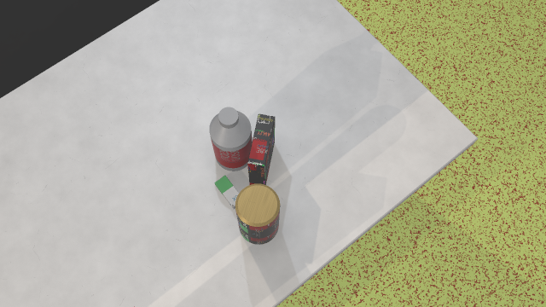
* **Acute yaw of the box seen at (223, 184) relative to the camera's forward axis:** 38 deg
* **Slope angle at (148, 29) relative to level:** 0 deg
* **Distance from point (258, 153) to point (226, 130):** 6 centimeters
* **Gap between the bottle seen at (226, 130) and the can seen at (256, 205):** 7 centimeters
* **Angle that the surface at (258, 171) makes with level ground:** 90 deg
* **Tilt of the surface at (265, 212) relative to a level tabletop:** 0 deg
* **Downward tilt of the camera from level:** 68 deg
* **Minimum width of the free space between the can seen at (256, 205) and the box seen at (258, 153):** 3 centimeters
